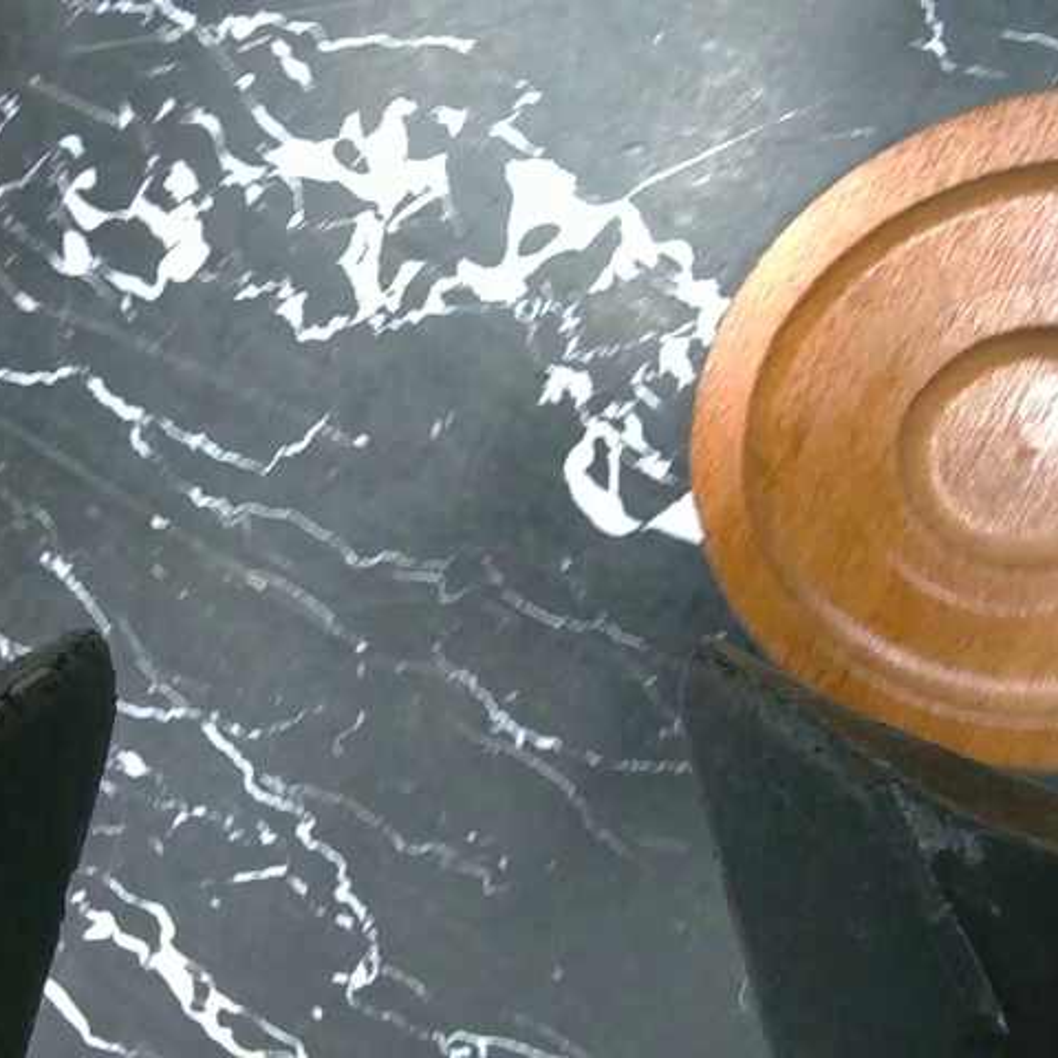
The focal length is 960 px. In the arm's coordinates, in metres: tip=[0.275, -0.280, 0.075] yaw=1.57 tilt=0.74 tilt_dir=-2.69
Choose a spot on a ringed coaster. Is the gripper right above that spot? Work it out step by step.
Ringed coaster: at (1028, 413)
Spot straight below the gripper: (499, 564)
Offset right in the picture: about 0.091 m
Offset up in the picture: about 0.037 m
Picture right, in the arm's axes = (cos(yaw), sin(yaw)) = (cos(1.57), sin(1.57)) = (0.001, 1.000)
Picture up, in the arm's axes = (-sin(yaw), cos(yaw)) = (-1.000, 0.001)
Move = offset right * picture right + offset up * picture up = 0.091 * (0.001, 1.000) + 0.037 * (-1.000, 0.001) = (-0.037, 0.091) m
Target = tip + move = (0.275, -0.280) + (-0.037, 0.091) = (0.238, -0.189) m
Length of the move = sqrt((-0.037)^2 + 0.091^2) = 0.098 m
Lined up (within 0.02 m)? 0.098 >= 0.02, so no
